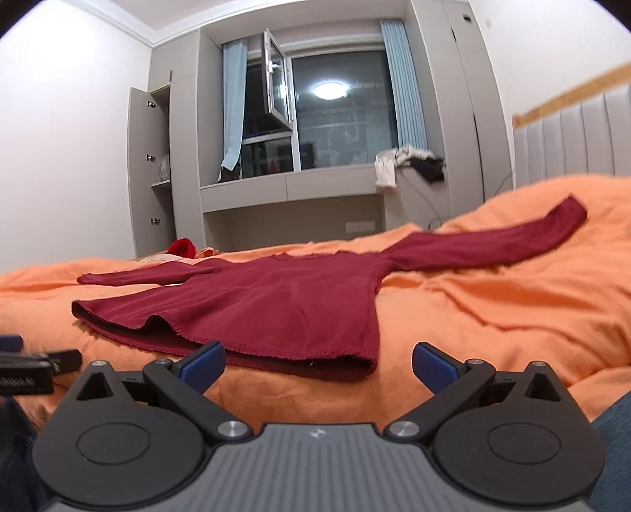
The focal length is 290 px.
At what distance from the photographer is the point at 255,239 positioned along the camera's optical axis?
8.694 ft

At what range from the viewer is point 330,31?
2088mm

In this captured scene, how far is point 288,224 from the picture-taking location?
257.8cm

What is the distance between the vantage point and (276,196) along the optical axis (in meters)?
2.011

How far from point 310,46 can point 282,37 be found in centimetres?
30.3

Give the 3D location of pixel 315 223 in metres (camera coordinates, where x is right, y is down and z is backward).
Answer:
(-0.052, -0.459, -2.542)

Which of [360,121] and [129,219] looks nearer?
[129,219]

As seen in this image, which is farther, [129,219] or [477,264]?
[129,219]

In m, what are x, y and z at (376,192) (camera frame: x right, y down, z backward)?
(0.369, -0.560, -1.898)

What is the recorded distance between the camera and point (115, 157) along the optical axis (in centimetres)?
174.1

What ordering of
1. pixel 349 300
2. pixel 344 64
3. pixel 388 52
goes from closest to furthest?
1. pixel 349 300
2. pixel 388 52
3. pixel 344 64

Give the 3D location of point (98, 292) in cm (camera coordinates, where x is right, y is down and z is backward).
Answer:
(-46.0, 3.4, -47.8)

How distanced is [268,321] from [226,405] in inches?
3.50

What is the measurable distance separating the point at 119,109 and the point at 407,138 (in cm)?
241.8

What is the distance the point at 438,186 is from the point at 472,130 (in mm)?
515

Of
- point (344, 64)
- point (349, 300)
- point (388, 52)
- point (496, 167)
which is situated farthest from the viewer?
point (344, 64)

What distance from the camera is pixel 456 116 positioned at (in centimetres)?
168.5

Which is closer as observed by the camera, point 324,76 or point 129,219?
point 129,219

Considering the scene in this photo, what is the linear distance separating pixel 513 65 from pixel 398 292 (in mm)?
2107

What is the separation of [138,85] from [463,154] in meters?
2.724

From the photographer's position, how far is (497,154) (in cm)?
169.0

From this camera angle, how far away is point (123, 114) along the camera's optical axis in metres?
1.724

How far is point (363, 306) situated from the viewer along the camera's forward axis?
285mm
